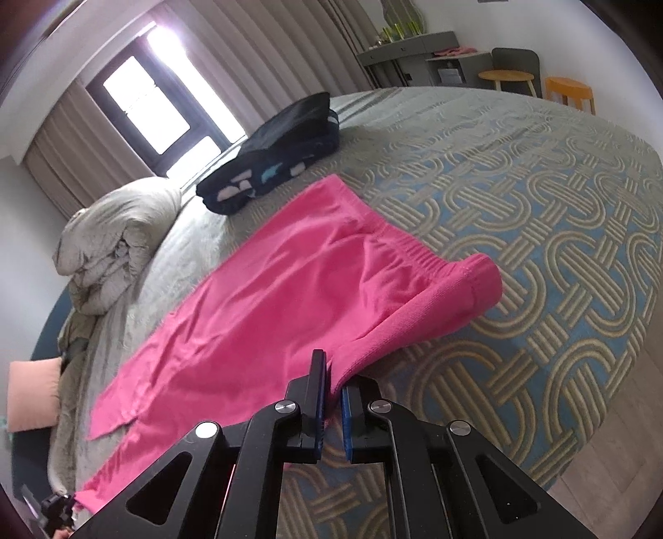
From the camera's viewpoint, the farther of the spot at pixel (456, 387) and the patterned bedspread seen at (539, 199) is the patterned bedspread seen at (539, 199).
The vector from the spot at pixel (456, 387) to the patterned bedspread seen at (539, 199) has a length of 174 mm.
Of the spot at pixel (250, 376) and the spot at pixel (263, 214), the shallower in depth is the spot at pixel (250, 376).
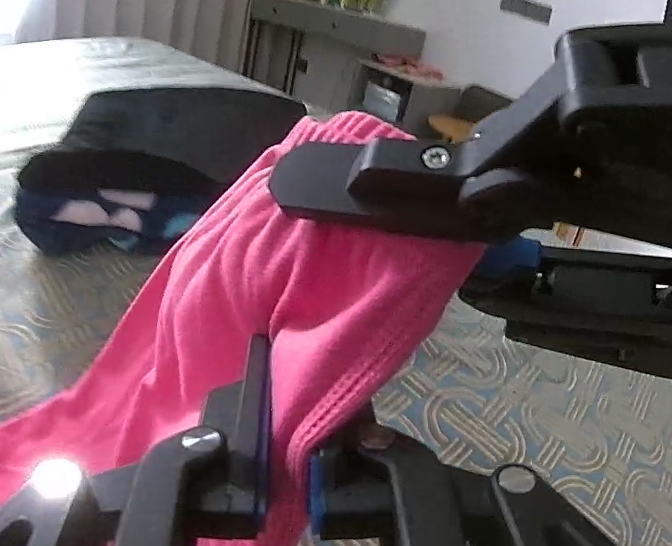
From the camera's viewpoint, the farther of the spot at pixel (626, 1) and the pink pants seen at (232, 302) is the spot at pixel (626, 1).
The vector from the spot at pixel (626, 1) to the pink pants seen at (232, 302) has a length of 2037 mm.
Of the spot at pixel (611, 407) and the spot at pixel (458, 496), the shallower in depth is the spot at pixel (458, 496).
